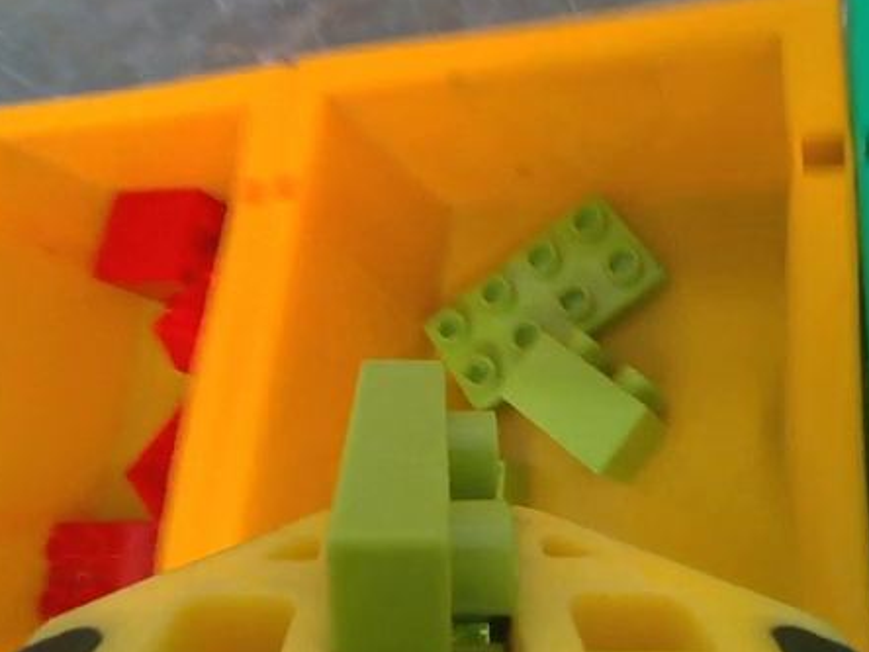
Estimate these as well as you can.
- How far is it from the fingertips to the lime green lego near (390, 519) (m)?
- I'd put it at 0.037 m.
